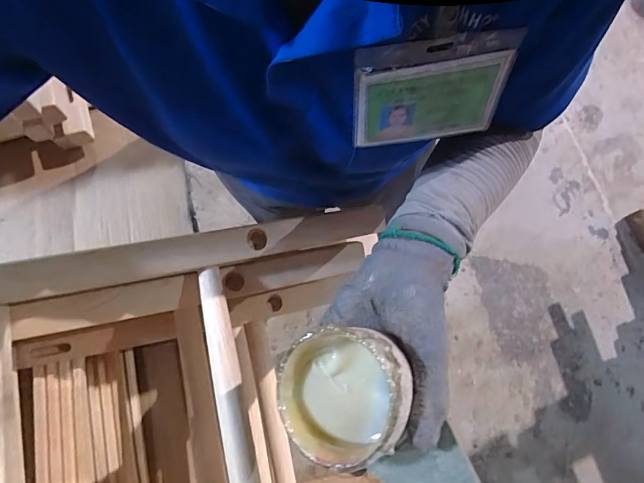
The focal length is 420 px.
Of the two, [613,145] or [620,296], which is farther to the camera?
[613,145]

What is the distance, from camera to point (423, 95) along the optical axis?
0.911 feet

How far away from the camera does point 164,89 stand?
0.884 feet

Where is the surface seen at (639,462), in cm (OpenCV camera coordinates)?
(94.6, 65.8, 125.7)

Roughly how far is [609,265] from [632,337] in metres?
0.244

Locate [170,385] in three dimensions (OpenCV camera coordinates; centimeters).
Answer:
(-21.7, 20.7, 61.1)

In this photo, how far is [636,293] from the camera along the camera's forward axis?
4.606 feet

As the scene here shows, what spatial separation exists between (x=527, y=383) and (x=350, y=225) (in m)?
1.142

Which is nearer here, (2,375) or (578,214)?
(2,375)

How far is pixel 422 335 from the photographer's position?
268mm

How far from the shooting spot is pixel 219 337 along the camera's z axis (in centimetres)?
37.5

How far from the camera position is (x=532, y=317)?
137.2 centimetres

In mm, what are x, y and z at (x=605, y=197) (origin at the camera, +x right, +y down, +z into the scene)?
(1050, -162, 1561)

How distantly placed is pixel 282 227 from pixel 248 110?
151 mm

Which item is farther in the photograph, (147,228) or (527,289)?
(527,289)

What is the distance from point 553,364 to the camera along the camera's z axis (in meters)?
1.333

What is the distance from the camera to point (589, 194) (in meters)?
1.552

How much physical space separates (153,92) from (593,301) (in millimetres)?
1574

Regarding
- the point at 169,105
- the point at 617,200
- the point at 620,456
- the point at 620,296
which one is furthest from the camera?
the point at 617,200

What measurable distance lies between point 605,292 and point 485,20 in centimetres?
149.3

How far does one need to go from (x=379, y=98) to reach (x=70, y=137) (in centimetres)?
56.8

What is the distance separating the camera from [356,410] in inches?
11.18

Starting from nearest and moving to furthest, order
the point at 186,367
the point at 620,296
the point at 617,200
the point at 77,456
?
the point at 186,367
the point at 77,456
the point at 620,296
the point at 617,200
